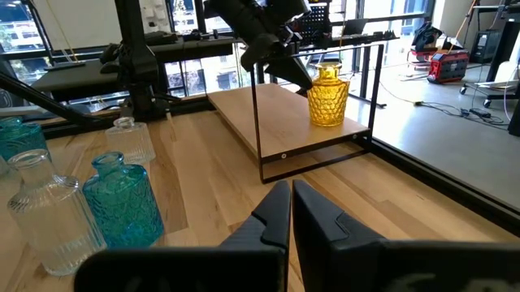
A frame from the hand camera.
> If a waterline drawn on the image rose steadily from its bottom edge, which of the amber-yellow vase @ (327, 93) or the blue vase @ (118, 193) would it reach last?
the amber-yellow vase
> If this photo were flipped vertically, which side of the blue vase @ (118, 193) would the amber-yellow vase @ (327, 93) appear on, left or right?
right
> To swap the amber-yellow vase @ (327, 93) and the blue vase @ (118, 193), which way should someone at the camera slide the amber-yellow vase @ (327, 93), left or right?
left
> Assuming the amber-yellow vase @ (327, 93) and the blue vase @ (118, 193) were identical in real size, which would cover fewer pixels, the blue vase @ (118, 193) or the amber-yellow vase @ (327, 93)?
the amber-yellow vase
